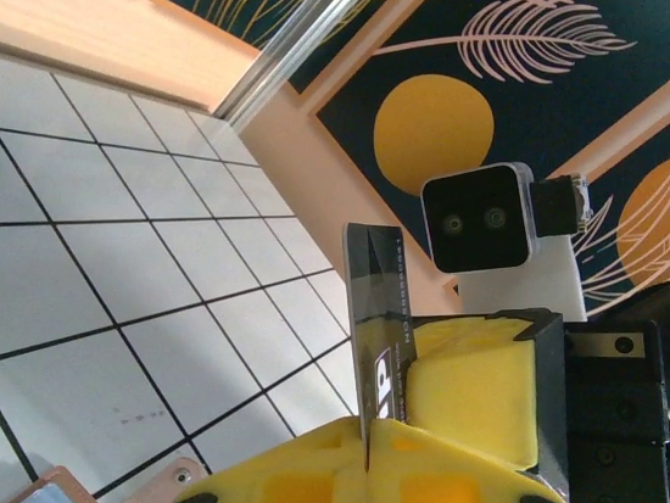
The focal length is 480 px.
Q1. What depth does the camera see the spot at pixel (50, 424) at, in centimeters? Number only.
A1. 28.5

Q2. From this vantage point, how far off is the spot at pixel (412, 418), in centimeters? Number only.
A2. 11.6

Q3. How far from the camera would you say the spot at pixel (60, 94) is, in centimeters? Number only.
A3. 50.4

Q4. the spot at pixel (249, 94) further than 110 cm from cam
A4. no

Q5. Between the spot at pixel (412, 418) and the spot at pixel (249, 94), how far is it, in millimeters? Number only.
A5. 760

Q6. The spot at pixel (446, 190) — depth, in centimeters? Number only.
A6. 19.9

